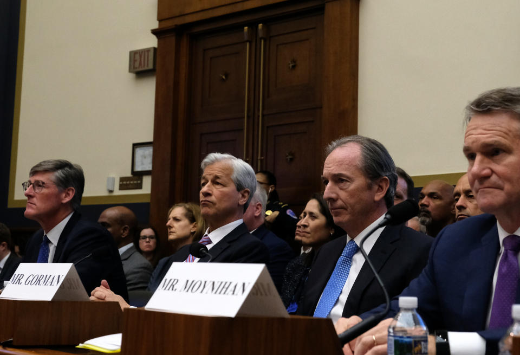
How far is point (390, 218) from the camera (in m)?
1.661
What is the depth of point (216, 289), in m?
1.428
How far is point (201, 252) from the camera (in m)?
2.373
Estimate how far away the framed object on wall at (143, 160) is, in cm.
665.6
